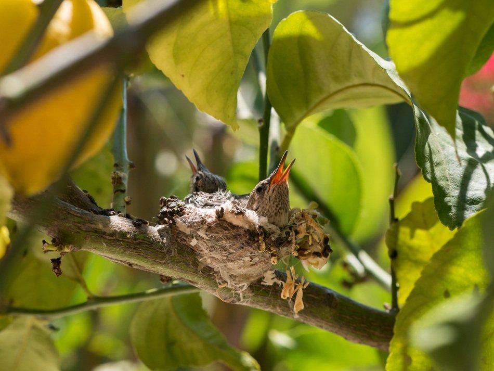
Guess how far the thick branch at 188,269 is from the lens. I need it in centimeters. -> 25.3
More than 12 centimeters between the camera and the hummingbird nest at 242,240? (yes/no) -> Yes
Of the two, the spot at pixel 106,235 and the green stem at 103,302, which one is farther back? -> green stem at 103,302
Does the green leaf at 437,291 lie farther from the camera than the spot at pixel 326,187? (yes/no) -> No
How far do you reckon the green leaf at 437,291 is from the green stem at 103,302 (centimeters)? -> 11.3
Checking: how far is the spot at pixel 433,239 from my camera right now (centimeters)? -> 29.0
